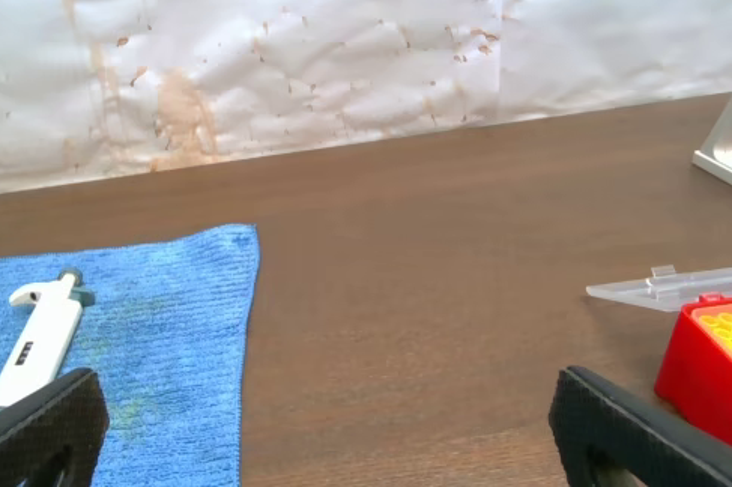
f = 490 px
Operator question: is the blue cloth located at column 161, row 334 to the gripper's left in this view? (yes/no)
Yes.
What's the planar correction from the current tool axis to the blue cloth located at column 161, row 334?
Move 12.8 centimeters left and 16.1 centimeters down.
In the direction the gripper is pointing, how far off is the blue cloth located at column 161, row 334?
I'd say 20.2 centimeters.
